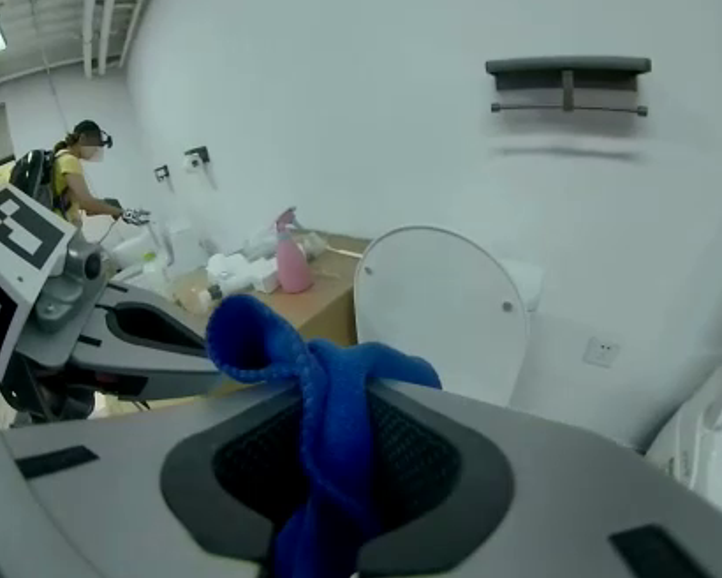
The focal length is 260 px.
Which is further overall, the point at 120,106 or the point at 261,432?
the point at 120,106

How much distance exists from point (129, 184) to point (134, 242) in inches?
38.06

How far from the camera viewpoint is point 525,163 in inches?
19.63

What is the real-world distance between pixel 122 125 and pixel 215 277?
11.332 feet

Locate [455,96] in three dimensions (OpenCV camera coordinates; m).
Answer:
(0.228, -0.443, 0.506)

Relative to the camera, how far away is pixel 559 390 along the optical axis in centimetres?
71.2

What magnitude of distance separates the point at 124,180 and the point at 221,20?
2761 millimetres

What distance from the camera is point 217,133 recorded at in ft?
3.924

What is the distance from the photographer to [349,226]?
92.5cm

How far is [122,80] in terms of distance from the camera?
1.946m

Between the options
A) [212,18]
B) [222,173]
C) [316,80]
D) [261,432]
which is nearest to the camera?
[261,432]

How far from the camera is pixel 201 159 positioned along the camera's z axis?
1.388 meters

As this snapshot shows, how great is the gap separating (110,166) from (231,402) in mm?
3947

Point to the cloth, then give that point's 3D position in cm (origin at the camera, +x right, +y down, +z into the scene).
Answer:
(252,339), at (-4.7, 2.3, 11.2)

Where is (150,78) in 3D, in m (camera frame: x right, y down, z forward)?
(-1.878, -1.808, 1.501)

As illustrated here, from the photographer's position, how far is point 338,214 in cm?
92.9

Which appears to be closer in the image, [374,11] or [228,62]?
[374,11]

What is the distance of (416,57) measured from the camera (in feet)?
1.638
